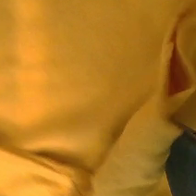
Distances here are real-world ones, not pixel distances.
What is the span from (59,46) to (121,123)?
0.136 ft

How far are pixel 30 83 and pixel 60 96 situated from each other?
0.016m

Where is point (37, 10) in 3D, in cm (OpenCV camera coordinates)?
(-2.6, -3.7, 16.4)

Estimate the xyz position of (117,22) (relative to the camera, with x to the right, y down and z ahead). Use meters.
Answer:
(0.007, -0.028, 0.151)

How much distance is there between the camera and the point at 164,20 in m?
0.143

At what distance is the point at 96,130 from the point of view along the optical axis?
17.8 cm

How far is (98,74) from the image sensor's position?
0.539 ft

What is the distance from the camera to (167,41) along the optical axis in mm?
143

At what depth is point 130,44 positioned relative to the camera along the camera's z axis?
15.2 centimetres

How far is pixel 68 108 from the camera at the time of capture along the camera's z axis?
18.0 centimetres

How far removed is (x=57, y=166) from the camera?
198 millimetres

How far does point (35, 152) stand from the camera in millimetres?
202

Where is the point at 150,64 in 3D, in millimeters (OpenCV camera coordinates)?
(19, -13, 152)

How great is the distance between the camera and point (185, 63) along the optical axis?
14.4 cm
